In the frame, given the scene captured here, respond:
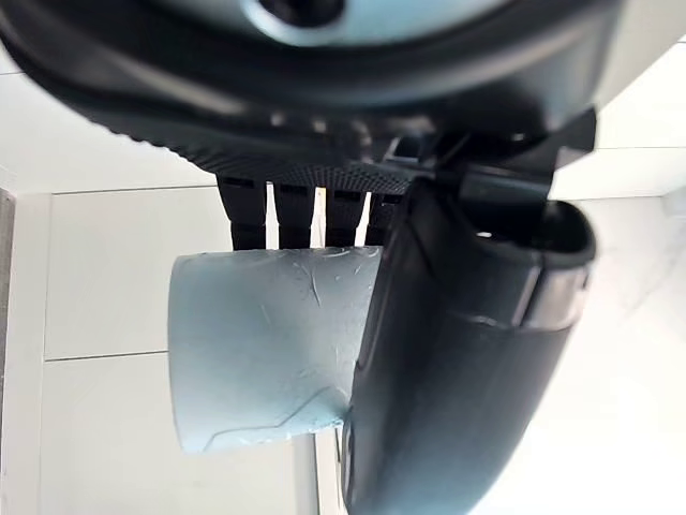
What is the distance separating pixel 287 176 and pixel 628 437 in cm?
104.4

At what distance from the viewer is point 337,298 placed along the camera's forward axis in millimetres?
97

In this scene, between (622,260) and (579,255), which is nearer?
(579,255)

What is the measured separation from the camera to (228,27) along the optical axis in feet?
0.14

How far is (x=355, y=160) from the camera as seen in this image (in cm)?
6.9

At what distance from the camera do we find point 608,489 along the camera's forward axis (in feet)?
2.46

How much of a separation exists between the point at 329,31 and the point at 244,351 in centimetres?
7.5

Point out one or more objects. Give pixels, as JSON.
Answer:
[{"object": "cup", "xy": [269, 344]}]

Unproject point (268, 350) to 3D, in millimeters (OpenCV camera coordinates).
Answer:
(-25, 22, 89)

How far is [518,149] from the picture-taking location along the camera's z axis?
5.0 centimetres

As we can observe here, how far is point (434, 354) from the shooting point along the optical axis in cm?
4.9

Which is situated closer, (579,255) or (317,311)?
(579,255)

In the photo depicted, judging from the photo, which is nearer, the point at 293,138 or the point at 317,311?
the point at 293,138

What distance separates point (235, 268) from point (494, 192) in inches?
3.10

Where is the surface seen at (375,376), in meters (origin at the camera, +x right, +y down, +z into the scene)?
(0.003, 0.020, 0.060)

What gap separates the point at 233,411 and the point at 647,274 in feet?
3.58

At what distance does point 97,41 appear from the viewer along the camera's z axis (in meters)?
0.04

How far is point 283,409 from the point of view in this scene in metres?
0.09
